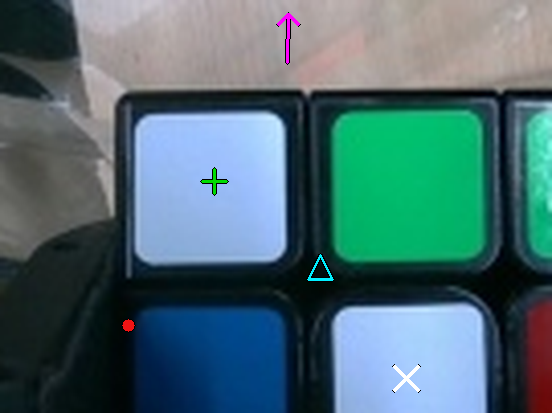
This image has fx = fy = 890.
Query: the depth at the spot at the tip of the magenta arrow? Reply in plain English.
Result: It's about 21.9 centimetres away.
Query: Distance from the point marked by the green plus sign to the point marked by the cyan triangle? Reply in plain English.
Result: Around 1.4 centimetres, point to point.
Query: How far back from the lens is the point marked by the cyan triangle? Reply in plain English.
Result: 9.0 centimetres from the camera.
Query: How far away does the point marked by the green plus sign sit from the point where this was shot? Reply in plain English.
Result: The point marked by the green plus sign sits about 9.0 centimetres away.
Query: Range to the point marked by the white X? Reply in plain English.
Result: That's 8.8 centimetres.
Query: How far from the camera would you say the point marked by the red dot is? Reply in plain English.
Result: 9.0 centimetres or so.
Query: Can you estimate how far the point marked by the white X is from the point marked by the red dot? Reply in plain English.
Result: 2.8 centimetres or so.
